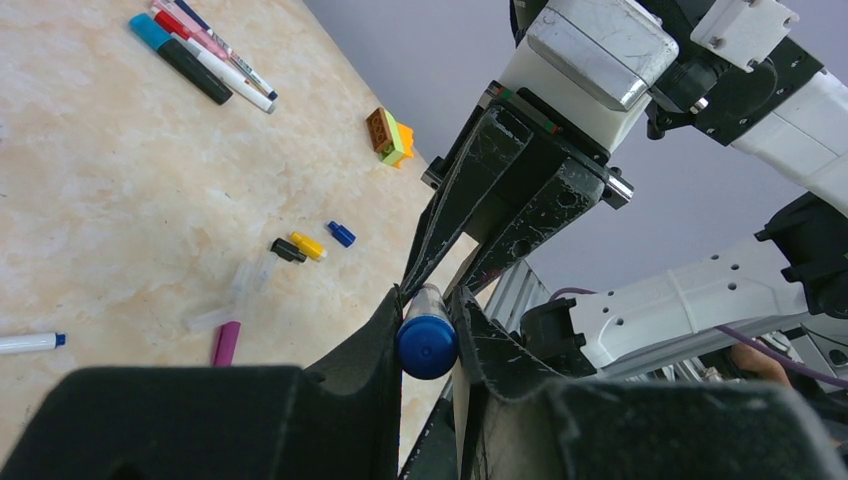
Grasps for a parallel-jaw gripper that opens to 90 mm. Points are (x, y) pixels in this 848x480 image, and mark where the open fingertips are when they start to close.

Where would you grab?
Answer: [[365, 135], [410, 160]]

